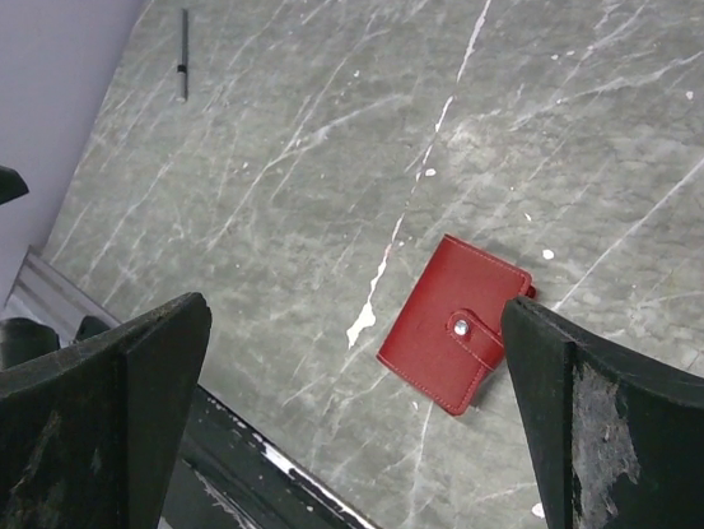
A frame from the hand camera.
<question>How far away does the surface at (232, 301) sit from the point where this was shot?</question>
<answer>48.0cm.</answer>
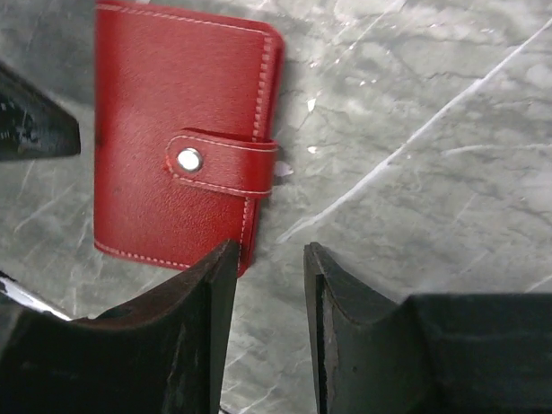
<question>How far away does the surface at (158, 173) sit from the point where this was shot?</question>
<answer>14.2cm.</answer>
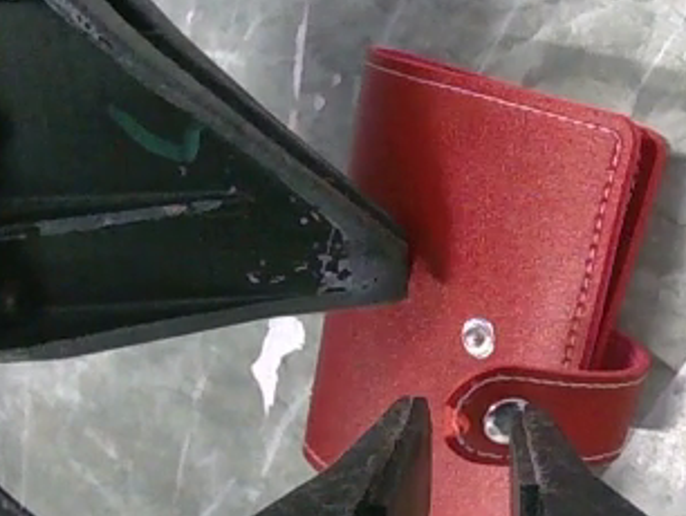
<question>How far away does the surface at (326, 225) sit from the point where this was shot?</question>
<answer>18.0cm.</answer>
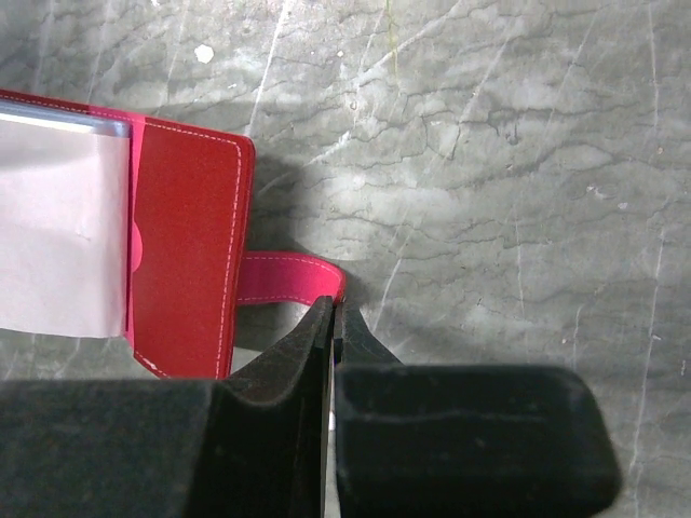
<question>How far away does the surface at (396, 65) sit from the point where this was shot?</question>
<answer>14.6cm.</answer>
